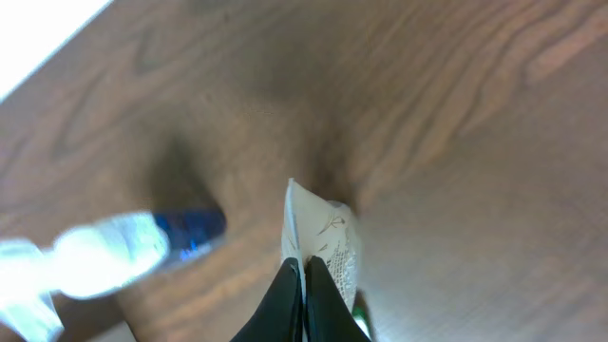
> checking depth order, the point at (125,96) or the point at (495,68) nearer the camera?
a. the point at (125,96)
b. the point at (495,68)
b
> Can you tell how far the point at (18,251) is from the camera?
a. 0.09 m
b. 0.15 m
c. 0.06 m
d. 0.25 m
b
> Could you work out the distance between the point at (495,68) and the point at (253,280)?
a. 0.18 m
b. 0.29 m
b
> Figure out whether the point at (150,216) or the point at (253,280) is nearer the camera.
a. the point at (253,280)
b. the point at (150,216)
b
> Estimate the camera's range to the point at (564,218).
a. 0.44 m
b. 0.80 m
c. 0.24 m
c
